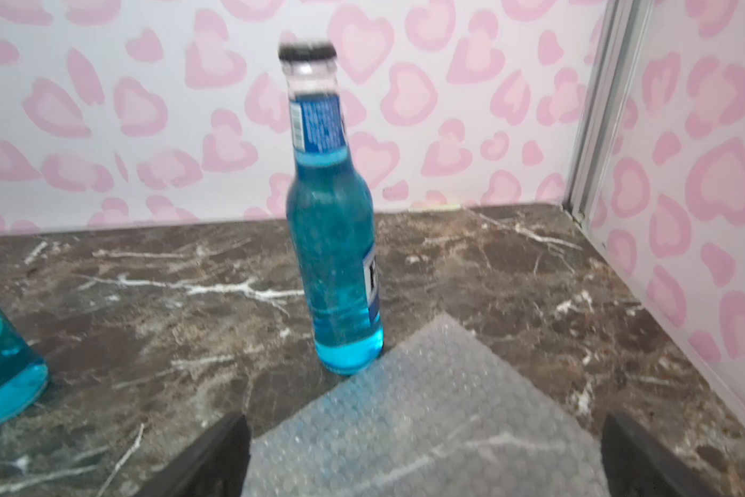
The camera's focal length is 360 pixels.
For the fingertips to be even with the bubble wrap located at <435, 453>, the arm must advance 3 inches.
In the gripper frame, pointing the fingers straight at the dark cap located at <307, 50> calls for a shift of 2 inches left and 3 inches up.
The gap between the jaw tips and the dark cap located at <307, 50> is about 6 inches.
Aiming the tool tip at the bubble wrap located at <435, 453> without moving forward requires 0 inches right and 5 inches down.
